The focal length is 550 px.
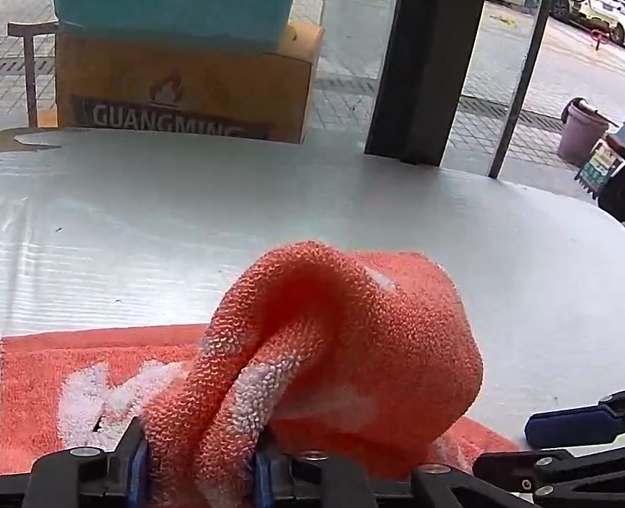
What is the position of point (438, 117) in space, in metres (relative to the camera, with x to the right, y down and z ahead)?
(0.123, -0.129, 0.510)

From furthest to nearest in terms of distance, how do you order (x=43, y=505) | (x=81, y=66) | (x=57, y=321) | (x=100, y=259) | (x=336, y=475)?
(x=81, y=66) → (x=100, y=259) → (x=57, y=321) → (x=336, y=475) → (x=43, y=505)

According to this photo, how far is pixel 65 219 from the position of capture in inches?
13.53

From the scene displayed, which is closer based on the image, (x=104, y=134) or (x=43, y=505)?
(x=43, y=505)

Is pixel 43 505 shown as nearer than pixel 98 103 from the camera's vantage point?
Yes

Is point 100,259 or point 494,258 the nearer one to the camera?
point 100,259

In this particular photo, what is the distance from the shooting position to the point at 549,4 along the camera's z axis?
44.9 centimetres

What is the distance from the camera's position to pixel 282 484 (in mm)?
96

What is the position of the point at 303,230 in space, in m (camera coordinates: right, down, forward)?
(-0.006, -0.016, 0.387)

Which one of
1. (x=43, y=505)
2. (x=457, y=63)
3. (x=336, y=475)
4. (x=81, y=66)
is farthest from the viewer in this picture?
(x=81, y=66)

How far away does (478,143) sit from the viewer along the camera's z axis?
548mm

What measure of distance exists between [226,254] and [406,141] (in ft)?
0.83

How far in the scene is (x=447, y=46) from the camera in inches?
18.62

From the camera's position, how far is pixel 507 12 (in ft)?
1.57

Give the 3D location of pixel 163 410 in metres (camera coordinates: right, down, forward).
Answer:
(-0.033, 0.035, 0.118)

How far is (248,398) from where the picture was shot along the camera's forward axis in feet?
0.39

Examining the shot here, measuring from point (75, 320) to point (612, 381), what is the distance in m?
0.34

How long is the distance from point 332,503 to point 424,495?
0.67 inches

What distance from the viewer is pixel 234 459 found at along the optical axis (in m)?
0.11

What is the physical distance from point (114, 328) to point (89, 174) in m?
0.17

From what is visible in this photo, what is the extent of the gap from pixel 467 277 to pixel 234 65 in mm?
348

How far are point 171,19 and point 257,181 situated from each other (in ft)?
0.76

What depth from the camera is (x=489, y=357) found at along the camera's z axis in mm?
319
